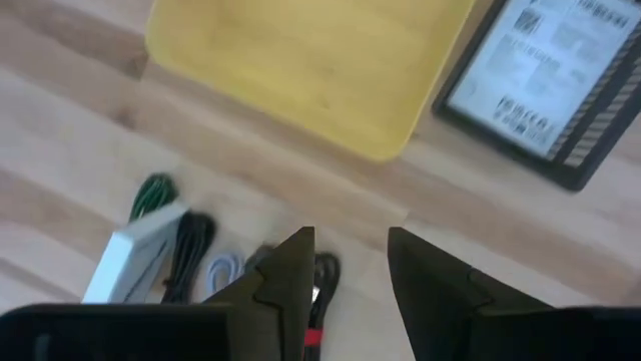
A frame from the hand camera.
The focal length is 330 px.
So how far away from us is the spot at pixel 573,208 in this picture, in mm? I'd say 267 millimetres.
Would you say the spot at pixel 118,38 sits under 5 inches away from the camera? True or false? false
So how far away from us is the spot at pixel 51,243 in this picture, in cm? It's roughly 31.8 centimetres from the lens.
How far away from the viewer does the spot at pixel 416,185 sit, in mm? The camera is 277 millimetres from the spot at pixel 416,185.
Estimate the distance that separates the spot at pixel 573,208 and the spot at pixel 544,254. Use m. Roughly 0.045 metres.
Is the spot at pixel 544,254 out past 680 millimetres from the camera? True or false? false
